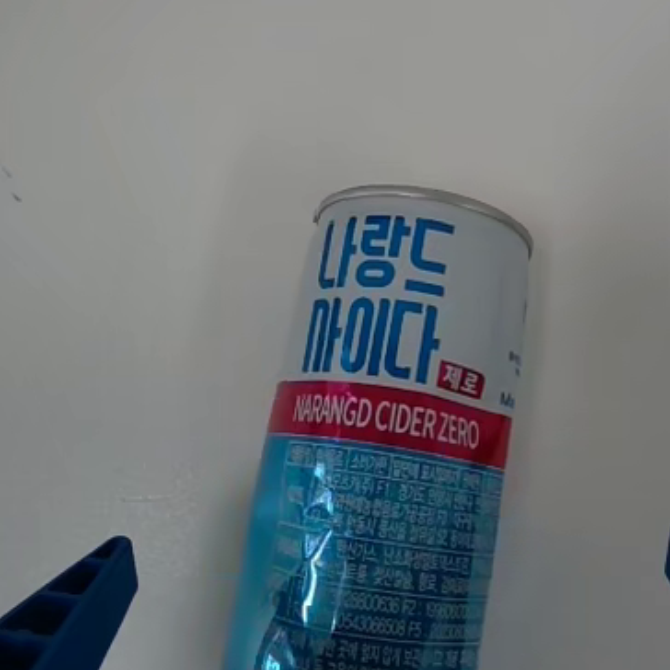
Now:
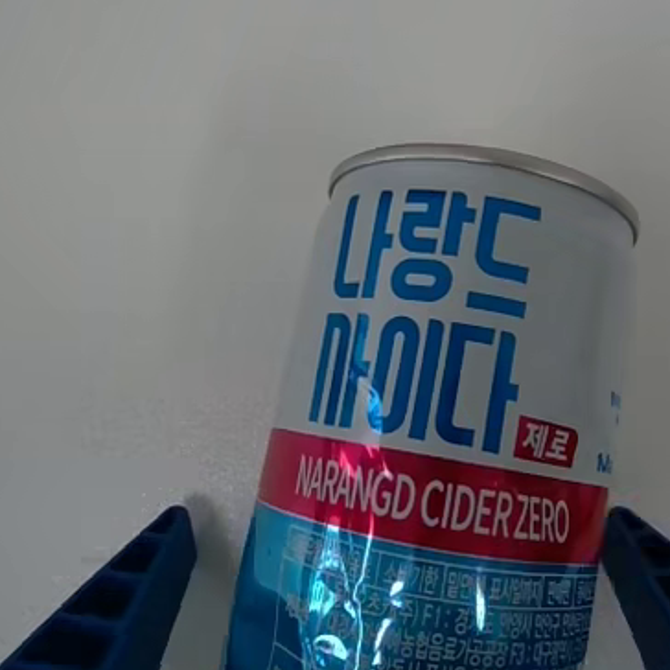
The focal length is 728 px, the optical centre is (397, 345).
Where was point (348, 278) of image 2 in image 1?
[327, 275]
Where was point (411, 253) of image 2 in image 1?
[368, 256]
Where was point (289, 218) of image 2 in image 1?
[289, 245]
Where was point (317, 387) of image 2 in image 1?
[308, 348]
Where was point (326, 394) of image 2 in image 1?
[313, 352]
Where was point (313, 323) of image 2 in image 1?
[305, 306]
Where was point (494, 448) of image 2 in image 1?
[423, 380]
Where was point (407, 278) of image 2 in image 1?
[366, 273]
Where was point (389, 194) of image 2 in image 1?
[354, 219]
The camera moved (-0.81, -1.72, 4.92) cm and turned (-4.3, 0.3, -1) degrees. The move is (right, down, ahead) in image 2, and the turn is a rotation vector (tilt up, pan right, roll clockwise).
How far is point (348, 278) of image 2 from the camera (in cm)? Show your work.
In image 1: (327, 275)
Lens distortion: small
Corrected for the turn = (327, 275) rotated by (4.3, -0.3, 1) degrees = (324, 218)
Shift in y = 218 - 278 = -60 px
Pixels from centre = 218 - 345 = -127 px
Depth = (focal length * move down - pixels from centre * move ahead) / shift = (728 * (-1.72) - (-127) * 4.92) / (-60) = (-1252.16 - (-624.84)) / (-60) = -627.32 / (-60) = 10.5 cm
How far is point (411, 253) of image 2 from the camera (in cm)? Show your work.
In image 1: (368, 256)
Lens distortion: small
Corrected for the turn = (368, 256) rotated by (4.3, -0.3, 1) degrees = (366, 199)
Shift in y = 199 - 253 = -54 px
Pixels from centre = 199 - 345 = -146 px
Depth = (focal length * move down - pixels from centre * move ahead) / shift = (728 * (-1.72) - (-146) * 4.92) / (-54) = (-1252.16 - (-718.32)) / (-54) = -533.84 / (-54) = 9.9 cm
